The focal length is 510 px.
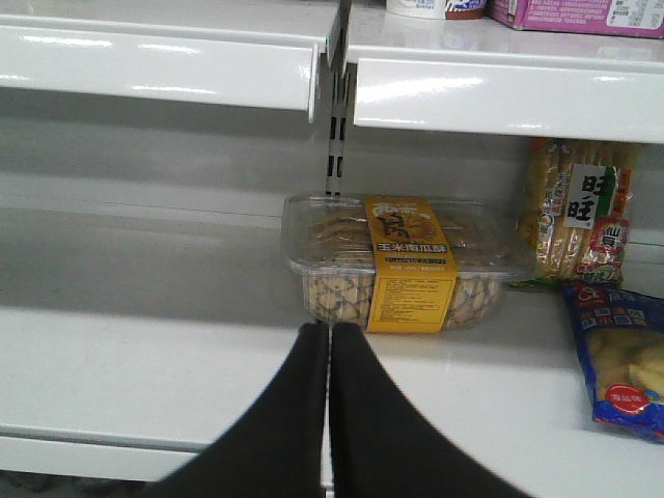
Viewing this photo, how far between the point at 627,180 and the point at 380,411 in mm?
577

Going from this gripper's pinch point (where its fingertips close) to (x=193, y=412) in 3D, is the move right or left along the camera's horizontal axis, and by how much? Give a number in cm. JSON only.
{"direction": "left", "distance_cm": 11.4}

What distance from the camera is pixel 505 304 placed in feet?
1.878

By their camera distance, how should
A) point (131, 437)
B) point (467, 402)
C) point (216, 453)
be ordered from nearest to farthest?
point (216, 453) < point (131, 437) < point (467, 402)

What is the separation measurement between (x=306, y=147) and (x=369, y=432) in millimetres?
580

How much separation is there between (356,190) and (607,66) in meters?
0.447

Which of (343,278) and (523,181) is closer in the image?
(343,278)

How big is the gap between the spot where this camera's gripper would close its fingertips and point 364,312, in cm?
38.0

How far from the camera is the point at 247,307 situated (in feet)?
1.790

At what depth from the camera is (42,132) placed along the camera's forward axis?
2.130 feet

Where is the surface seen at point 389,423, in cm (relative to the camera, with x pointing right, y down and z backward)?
(0.8, 2.8, -7.6)

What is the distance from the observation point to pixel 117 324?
51.1 centimetres

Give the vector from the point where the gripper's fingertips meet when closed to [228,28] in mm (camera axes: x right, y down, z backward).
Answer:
(-51, -131, -132)

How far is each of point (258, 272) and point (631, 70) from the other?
455mm

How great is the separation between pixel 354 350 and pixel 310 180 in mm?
565

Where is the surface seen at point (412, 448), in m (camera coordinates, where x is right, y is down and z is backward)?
(0.011, 0.029, -0.070)

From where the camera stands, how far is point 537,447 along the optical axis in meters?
0.408

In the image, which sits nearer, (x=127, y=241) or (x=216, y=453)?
(x=216, y=453)

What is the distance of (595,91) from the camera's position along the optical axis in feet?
0.724

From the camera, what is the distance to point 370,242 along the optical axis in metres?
0.493

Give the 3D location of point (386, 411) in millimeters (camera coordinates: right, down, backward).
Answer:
(8, 28, -80)

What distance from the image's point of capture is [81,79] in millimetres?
248

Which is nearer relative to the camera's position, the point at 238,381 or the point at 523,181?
the point at 238,381

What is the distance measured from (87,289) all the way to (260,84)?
0.409 m

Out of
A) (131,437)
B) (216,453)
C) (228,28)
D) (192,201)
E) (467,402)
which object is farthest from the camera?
(192,201)

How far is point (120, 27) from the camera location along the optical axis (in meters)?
0.247

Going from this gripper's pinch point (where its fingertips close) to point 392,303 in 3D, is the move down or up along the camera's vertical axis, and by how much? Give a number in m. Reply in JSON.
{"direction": "down", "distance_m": 0.036}
